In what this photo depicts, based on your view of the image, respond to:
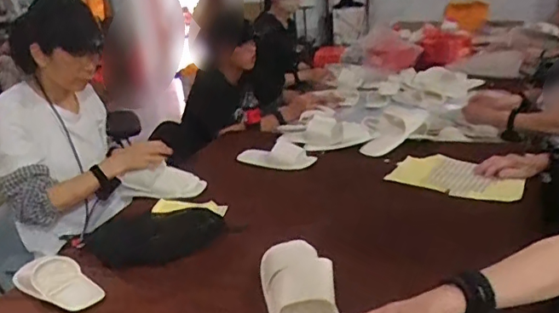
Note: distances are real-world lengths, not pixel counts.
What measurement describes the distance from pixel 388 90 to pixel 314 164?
1249mm

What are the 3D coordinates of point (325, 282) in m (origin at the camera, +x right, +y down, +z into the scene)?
(0.075, 0.207, 0.867)

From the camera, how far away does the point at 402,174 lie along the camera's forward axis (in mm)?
1383

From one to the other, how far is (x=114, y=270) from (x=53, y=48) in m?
0.614

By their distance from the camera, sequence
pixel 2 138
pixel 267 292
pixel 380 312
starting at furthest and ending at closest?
pixel 2 138
pixel 267 292
pixel 380 312

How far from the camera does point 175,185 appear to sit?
4.602ft

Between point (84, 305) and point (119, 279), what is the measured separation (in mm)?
111

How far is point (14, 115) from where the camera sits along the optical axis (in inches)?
51.58

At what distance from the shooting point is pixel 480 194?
4.142ft

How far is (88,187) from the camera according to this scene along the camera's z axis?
1405mm

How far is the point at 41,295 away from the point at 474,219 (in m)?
1.004

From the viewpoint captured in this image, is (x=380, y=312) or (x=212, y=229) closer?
(x=380, y=312)

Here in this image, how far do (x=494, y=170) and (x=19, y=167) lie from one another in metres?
1.156

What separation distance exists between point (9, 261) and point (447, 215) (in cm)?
114.8

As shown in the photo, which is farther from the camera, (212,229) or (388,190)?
(388,190)

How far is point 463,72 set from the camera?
8.542 feet

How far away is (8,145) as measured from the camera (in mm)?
1299

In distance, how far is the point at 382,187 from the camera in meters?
1.381

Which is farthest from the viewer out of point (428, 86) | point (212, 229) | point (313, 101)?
point (428, 86)

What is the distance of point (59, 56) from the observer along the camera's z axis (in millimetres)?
1355

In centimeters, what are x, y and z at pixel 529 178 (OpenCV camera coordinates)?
(62.0, 5.4, 131.2)

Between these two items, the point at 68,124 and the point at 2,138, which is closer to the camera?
the point at 2,138

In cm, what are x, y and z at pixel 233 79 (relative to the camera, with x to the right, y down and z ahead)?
(-19.5, -33.0, 226.3)
